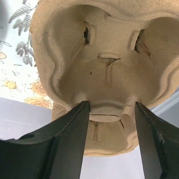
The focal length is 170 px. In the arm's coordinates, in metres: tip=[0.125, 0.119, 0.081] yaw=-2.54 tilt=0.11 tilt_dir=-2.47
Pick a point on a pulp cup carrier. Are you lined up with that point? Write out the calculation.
Pulp cup carrier: at (117, 66)
Going straight down, the gripper lands at: (111, 103)
Gap right in the image ≈ 0.008 m
Gap up in the image ≈ 0.014 m
Image right, in the arm's axes = (cos(yaw), sin(yaw)) = (cos(-2.54), sin(-2.54)) = (-0.824, -0.566)
Image up, in the arm's axes = (-sin(yaw), cos(yaw)) = (0.566, -0.824)
Move = gap right × image right + gap up × image up = 0.008 × (-0.824, -0.566) + 0.014 × (0.566, -0.824) = (0.001, -0.016) m
Goal = tip + move = (0.125, 0.119) + (0.001, -0.016) = (0.126, 0.103) m
Length of the move = √(0.001² + (-0.016)²) = 0.016 m
Lined up (within 0.02 m)? 0.016 < 0.02, so yes
